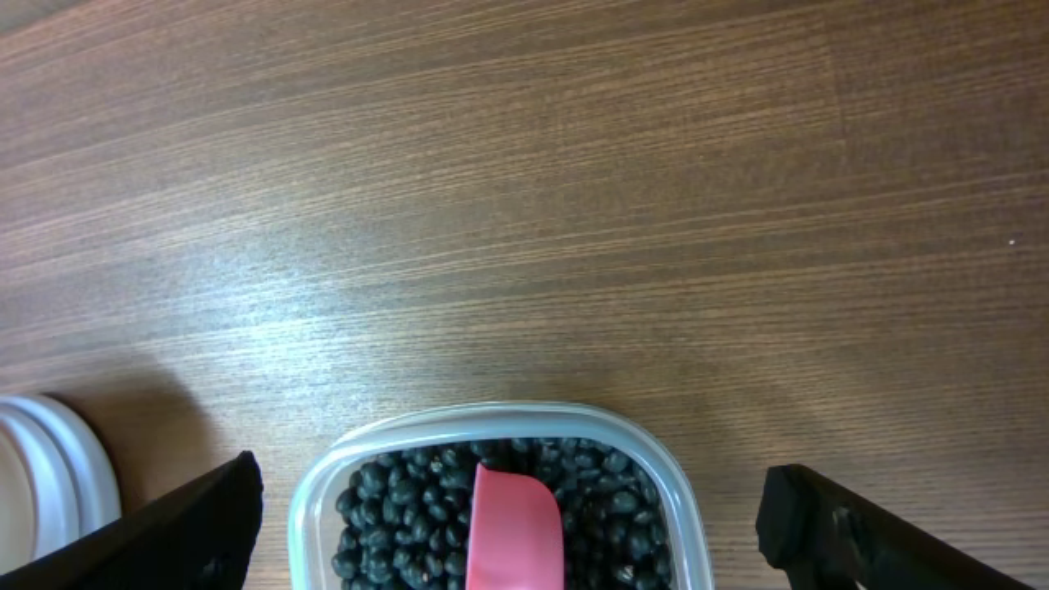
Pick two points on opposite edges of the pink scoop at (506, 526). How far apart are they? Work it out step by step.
True size ≈ 3.4 cm
Edge pixels: (471, 526), (561, 526)
Apparent size = 561 - 471 = 90 px
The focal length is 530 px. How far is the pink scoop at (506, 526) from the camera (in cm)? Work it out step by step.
Distance = focal length · true size / apparent size = 530 · 3.4 / 90 = 20.0 cm
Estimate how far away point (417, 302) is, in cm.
28.3
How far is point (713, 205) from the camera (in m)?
0.25
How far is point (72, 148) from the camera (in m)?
0.35
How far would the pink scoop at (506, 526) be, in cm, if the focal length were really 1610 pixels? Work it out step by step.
Distance = focal length · true size / apparent size = 1610 · 3.4 / 90 = 60.8 cm
